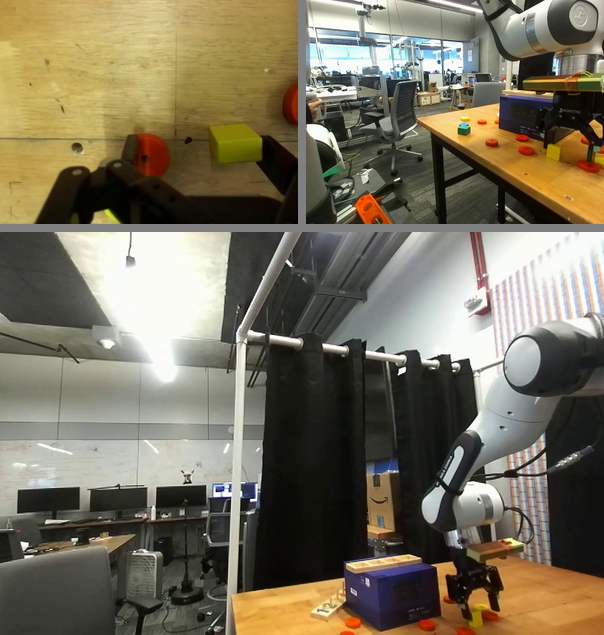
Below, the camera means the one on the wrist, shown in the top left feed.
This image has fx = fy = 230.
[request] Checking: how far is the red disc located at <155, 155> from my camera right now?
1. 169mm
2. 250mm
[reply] 1
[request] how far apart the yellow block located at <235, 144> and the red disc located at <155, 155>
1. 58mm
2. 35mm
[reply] 1
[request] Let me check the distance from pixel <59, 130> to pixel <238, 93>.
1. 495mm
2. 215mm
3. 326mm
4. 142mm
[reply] 4
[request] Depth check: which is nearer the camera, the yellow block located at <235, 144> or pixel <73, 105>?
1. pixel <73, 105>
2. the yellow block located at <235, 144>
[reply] 2
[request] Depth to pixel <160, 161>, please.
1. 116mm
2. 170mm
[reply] 2
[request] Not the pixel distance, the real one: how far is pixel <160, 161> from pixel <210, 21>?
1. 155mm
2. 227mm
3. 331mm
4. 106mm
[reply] 4
